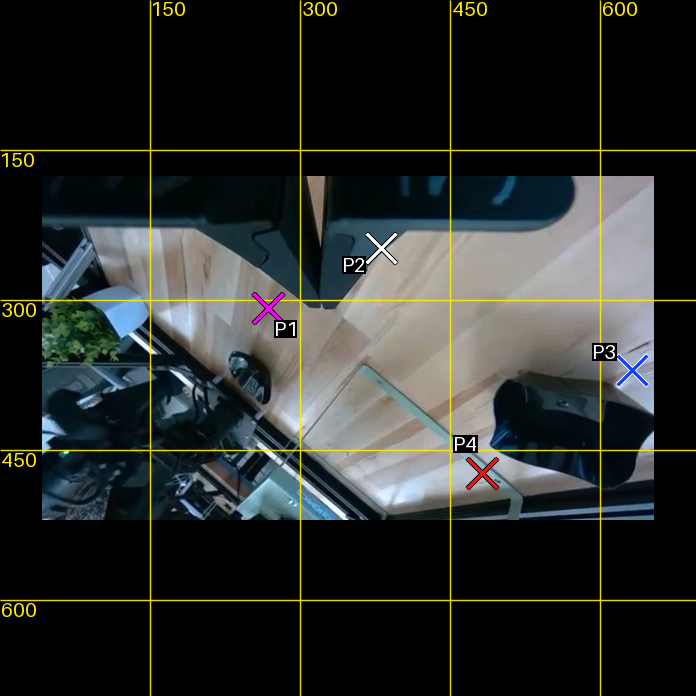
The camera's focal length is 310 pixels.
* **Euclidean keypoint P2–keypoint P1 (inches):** 13
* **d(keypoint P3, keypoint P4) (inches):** 8
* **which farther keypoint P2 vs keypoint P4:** keypoint P4
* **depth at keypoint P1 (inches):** 15
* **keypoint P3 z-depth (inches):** 8
